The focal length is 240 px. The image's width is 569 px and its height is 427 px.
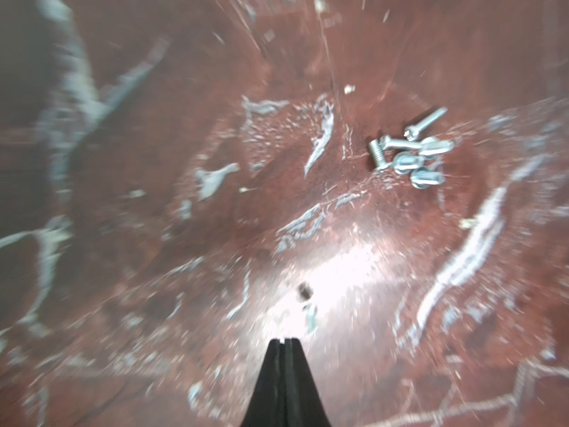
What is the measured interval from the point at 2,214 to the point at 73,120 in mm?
62

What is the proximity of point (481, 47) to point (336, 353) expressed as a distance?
0.597 ft

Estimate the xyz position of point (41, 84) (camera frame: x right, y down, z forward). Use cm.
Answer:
(-12.1, -6.0, 11.7)

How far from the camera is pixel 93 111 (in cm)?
12.0

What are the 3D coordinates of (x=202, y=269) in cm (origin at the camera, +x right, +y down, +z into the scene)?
(-4.7, 3.0, 13.6)

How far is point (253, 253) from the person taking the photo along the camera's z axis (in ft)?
0.450

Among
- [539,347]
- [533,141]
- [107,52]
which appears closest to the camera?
[107,52]

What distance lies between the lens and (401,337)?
15.1 centimetres

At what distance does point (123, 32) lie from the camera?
0.380 feet

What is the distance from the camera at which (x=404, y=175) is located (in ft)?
0.447

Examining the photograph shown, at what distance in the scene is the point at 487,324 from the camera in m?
0.154

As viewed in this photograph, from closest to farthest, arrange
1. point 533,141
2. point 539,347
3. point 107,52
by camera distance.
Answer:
point 107,52, point 533,141, point 539,347

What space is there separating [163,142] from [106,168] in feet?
0.108

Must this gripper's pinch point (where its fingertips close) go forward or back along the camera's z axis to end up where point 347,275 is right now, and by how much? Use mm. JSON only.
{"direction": "forward", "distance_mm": 48}

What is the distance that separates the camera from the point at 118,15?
0.376ft

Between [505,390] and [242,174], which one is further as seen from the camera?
[505,390]

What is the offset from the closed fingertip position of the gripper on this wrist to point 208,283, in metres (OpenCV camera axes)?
(-0.044, -0.012, 0.043)

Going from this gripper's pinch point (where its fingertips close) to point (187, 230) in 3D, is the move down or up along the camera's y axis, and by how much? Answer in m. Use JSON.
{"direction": "up", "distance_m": 0.041}

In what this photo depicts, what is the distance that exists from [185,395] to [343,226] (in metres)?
0.138

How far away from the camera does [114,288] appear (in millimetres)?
135

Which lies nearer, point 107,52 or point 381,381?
point 107,52

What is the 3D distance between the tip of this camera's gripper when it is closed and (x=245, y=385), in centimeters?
7.8

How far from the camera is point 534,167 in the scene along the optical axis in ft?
0.460

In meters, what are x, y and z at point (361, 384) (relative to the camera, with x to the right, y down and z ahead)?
(0.050, 0.104, 0.155)

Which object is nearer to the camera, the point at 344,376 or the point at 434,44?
the point at 434,44

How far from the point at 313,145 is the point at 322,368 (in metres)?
0.128

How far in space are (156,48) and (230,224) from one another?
0.090 m
